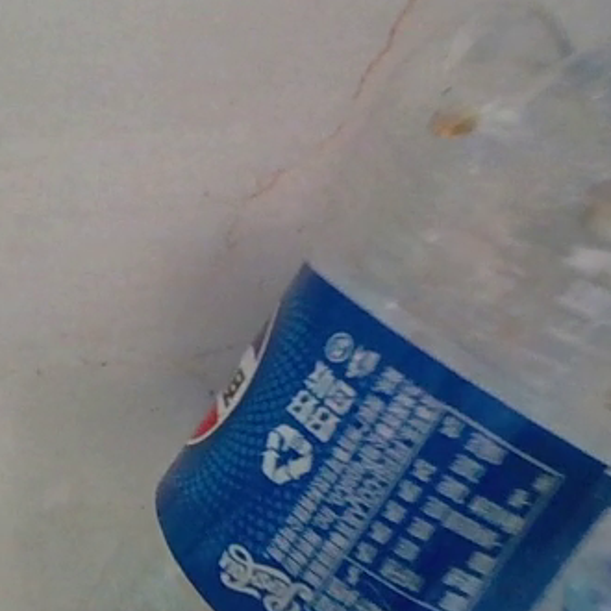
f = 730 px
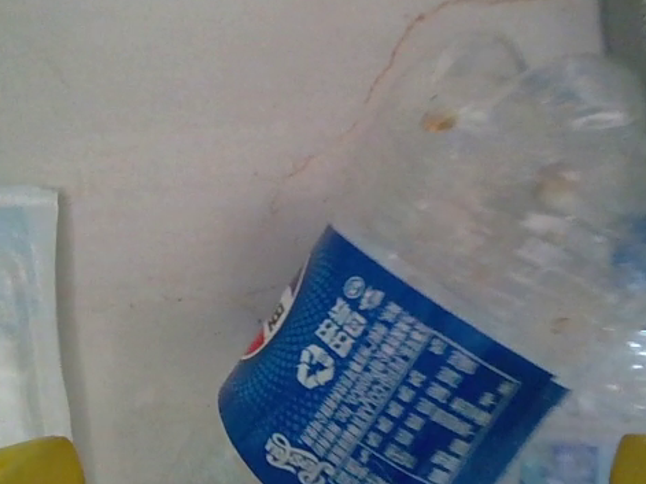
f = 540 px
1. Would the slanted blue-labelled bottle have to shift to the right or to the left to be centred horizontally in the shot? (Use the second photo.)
Left
